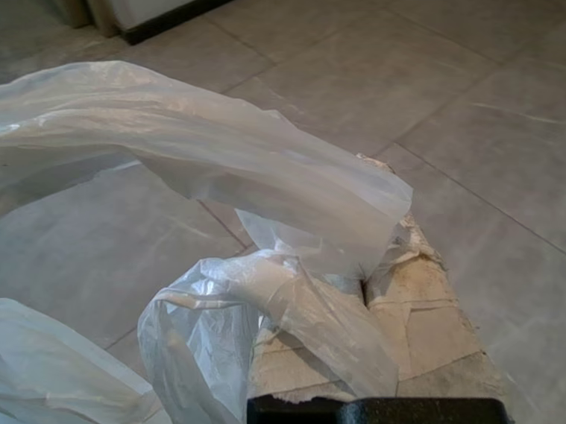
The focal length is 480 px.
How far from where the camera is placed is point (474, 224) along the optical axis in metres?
0.899

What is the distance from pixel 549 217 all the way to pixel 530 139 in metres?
0.220

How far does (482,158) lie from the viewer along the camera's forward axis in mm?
1004

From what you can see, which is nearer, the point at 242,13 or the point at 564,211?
the point at 564,211

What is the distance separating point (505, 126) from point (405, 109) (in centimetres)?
23.0

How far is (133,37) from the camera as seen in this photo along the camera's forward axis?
1.371m

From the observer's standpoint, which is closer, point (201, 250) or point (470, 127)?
point (201, 250)

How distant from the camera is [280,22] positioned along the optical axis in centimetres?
140.8

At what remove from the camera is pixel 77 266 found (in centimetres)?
91.0

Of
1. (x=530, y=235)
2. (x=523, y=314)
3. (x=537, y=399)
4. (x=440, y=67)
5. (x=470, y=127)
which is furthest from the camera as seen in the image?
(x=440, y=67)

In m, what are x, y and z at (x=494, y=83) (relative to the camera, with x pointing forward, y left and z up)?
(1.163, -0.528, 0.322)

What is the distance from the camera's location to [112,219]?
975 millimetres

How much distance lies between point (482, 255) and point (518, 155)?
288mm

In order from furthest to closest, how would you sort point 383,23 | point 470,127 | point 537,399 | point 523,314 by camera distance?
point 383,23 > point 470,127 > point 523,314 > point 537,399

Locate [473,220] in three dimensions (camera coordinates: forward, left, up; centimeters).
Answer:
(90.4, -36.5, -1.5)

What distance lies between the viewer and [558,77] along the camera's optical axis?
1164 mm

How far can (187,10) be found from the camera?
142.8cm

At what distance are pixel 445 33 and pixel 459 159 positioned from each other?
497 millimetres

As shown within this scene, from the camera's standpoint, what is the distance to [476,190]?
37.49 inches

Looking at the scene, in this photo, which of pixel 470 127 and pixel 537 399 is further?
pixel 470 127

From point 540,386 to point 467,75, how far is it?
0.780 m

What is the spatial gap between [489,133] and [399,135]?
20.1cm

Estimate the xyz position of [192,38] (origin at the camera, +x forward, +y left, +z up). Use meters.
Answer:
(1.387, 0.260, 0.503)
